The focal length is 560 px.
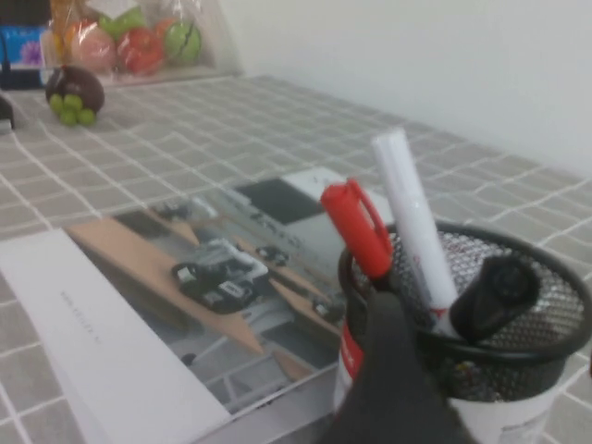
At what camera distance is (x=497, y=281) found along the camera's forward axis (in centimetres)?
15.2

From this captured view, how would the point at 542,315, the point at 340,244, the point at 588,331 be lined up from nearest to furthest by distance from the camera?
1. the point at 588,331
2. the point at 542,315
3. the point at 340,244

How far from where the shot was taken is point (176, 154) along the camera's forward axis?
0.582m

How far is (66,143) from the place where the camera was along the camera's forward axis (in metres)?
0.592

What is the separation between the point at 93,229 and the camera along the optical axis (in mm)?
382

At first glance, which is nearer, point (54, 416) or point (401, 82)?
point (54, 416)

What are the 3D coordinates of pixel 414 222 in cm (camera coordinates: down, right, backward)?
(-0.2, 5.0, -22.2)

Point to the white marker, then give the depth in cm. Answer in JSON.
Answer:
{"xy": [407, 217], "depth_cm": 22.2}

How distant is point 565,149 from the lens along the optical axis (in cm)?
63.0

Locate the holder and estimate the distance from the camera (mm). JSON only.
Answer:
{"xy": [504, 375], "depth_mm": 182}

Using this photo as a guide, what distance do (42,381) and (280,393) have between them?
11.9cm

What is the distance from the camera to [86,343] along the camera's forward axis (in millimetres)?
282

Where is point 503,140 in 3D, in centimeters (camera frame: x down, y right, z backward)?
(-10.7, 26.1, -68.3)

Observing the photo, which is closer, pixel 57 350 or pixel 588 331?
pixel 588 331

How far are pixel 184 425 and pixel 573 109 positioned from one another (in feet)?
1.830

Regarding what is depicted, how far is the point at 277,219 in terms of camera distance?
41.5cm

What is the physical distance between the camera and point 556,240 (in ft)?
1.544

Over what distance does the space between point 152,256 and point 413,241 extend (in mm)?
190

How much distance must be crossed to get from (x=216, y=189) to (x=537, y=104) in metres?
0.389
